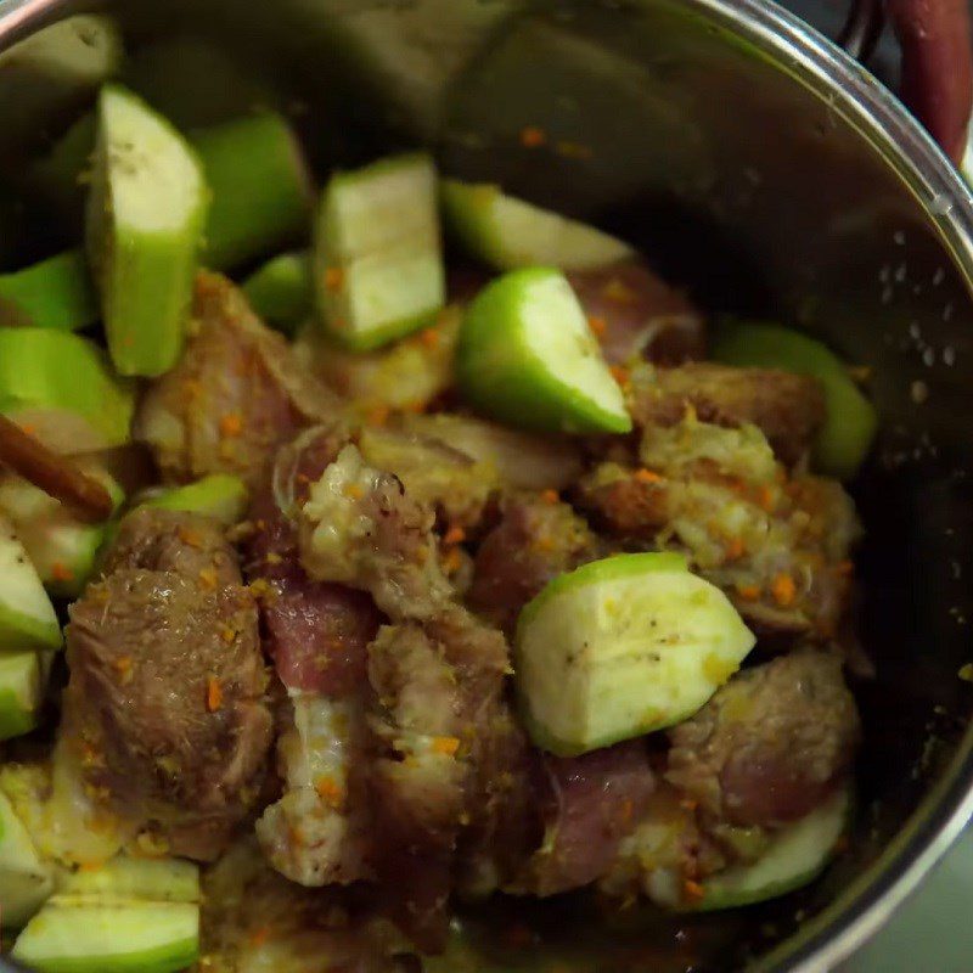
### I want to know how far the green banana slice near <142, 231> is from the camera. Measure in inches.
The depth of the green banana slice near <142, 231> is 13.1 inches.

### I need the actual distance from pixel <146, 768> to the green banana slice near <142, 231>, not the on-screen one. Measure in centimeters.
The estimated distance from the green banana slice near <142, 231> to pixel <146, 768> is 10.1 centimeters.

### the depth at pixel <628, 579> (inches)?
The depth of pixel <628, 579> is 12.7 inches.

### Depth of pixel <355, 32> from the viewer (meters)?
From the lens, pixel <355, 32> is about 0.350 meters away.

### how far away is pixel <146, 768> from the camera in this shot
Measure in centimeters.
Pixel <146, 768> appears at a camera distance of 31.9 centimeters.

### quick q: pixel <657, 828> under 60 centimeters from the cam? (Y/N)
Y

